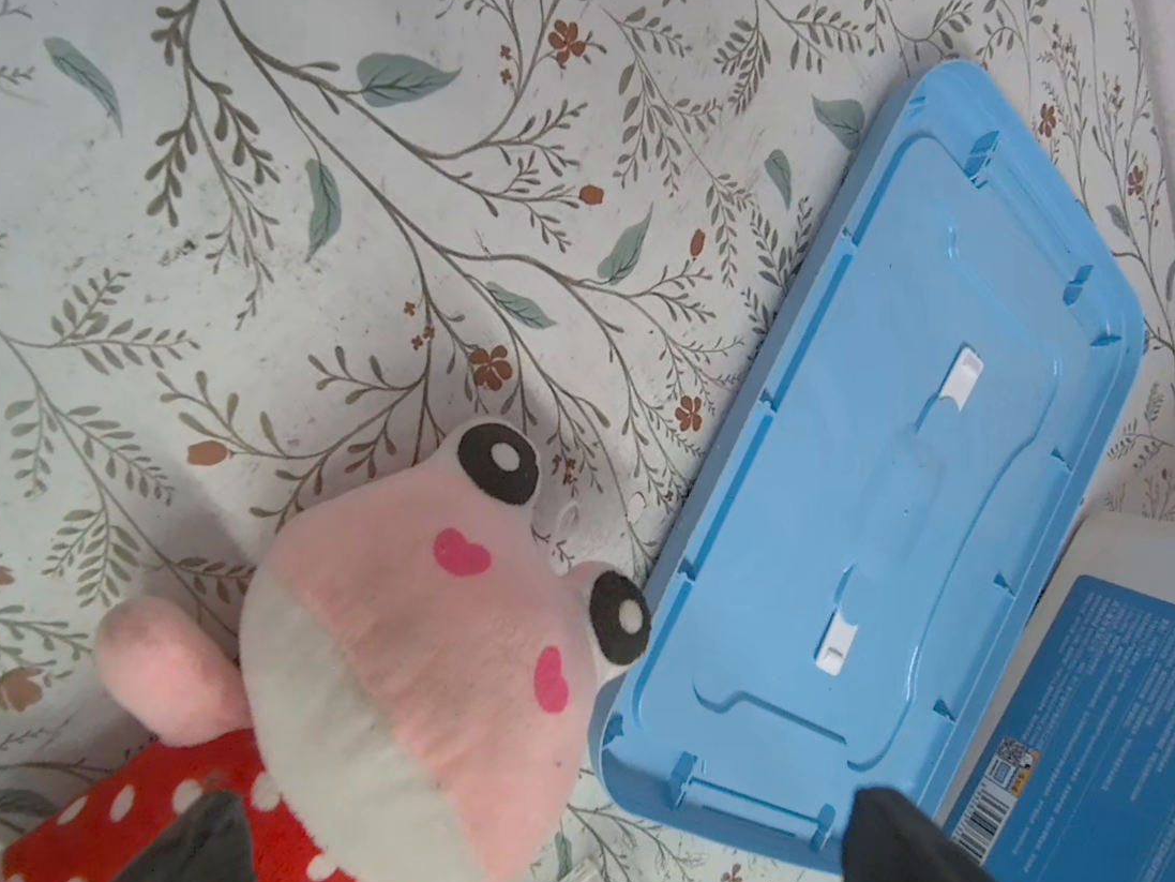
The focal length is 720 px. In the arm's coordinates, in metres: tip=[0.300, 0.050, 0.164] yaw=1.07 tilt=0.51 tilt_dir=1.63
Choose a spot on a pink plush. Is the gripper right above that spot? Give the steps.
Pink plush: pixel (393, 727)
Spot straight below the gripper: (373, 551)
Gap right in the picture ≈ -0.001 m
Gap up in the picture ≈ -0.033 m
Picture right, in the arm's axes = (cos(yaw), sin(yaw)) = (cos(1.07), sin(1.07)) = (0.480, 0.877)
Picture up, in the arm's axes = (-sin(yaw), cos(yaw)) = (-0.877, 0.480)
Move = gap right * picture right + gap up * picture up = -0.001 * (0.480, 0.877) + (-0.033) * (-0.877, 0.480) = (0.028, -0.017) m
Target = tip + move = (0.300, 0.050) + (0.028, -0.017) = (0.328, 0.033) m
Distance to move = sqrt(0.028^2 + (-0.017)^2) = 0.033 m
Lined up (within 0.02 m)? 0.033 >= 0.02, so no
